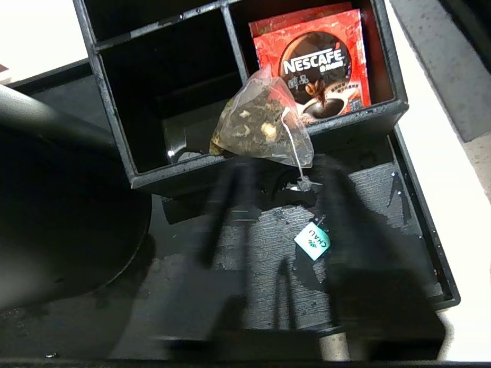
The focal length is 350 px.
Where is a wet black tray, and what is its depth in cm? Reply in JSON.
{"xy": [94, 326], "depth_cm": 24.5}
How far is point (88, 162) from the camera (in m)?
0.198
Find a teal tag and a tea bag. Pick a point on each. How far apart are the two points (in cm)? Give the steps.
Teal tag: pixel (313, 241), depth ≈ 23.1 cm
Tea bag: pixel (259, 131), depth ≈ 17.5 cm
Difference in the image plane ≈ 7.5 cm
Depth difference = 23.1 - 17.5 = 5.6 cm
Distance = √(difference in the image plane² + depth difference²) = √(7.5² + 5.6²) = 9.4 cm
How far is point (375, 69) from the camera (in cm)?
20.0
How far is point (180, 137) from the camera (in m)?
0.253
